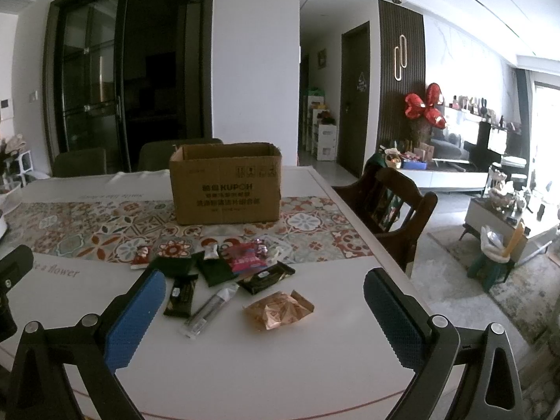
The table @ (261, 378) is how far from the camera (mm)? 213
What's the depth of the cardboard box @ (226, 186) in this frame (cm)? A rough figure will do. 49
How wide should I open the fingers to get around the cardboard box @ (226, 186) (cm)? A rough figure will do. 23
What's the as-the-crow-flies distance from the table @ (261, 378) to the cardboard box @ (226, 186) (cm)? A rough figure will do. 36
